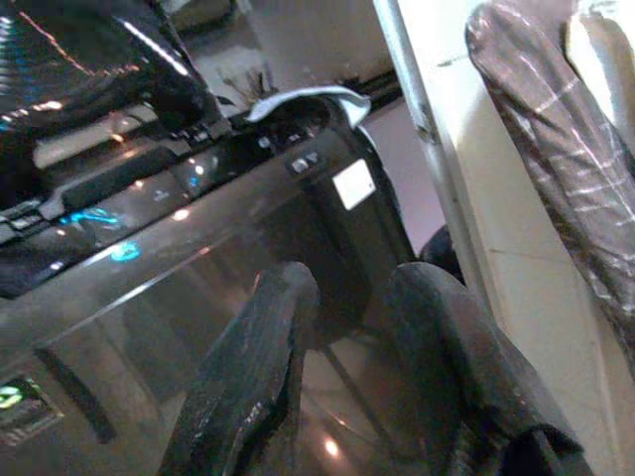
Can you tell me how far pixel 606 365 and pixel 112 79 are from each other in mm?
854

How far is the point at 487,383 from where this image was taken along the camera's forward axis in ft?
0.198

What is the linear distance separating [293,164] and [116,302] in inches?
10.13

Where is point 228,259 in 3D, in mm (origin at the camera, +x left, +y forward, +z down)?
(98, 430, 20)

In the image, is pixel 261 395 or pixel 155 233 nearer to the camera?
pixel 261 395

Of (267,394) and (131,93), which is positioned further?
(131,93)

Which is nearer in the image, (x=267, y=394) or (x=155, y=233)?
(x=267, y=394)

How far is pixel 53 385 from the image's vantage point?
1.172 ft

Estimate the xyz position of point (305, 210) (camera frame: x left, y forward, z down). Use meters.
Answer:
(0.020, 0.497, -0.036)

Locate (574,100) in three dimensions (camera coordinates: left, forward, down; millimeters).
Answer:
(-186, 294, -103)

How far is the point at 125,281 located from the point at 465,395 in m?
0.379

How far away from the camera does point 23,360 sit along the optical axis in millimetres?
346

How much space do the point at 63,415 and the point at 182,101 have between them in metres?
0.543

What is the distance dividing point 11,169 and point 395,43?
583mm

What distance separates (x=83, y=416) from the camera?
371 millimetres

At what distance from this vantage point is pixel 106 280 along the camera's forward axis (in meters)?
0.375

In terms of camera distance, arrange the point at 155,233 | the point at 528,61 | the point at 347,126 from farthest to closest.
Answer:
1. the point at 347,126
2. the point at 155,233
3. the point at 528,61

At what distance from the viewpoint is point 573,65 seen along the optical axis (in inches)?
11.45

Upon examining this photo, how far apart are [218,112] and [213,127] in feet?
0.095

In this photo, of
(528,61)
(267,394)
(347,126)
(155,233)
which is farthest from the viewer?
(347,126)

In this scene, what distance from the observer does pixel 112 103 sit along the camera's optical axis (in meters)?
0.653

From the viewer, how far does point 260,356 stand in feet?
0.216

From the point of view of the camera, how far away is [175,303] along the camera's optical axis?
402mm
